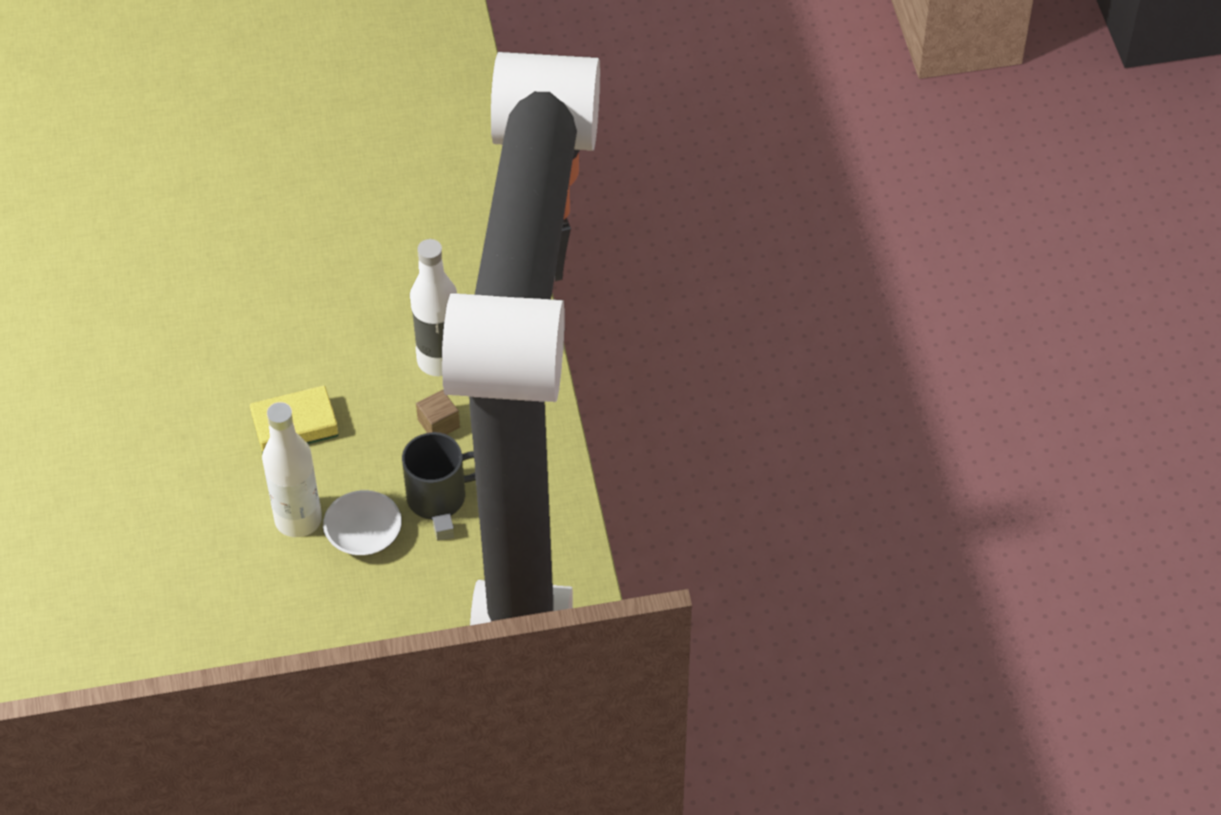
Query: Planning a pinch grasp: is the mug at (435, 474) narrower than the 0.2 m finger gap? True or false?
Result: true
Query: what depth is the sponge at (305, 412) at
Result: Depth: 3.43 m.
Query: What's the distance to the bottle at (430, 306) from the camera position?
Result: Its depth is about 3.39 m.
Query: From the camera, how far is the block at (443, 527)?
Result: 3.34 m, roughly.
Query: Compute the depth of the mug at (435, 474) in camera coordinates.
Result: 3.41 m or so.
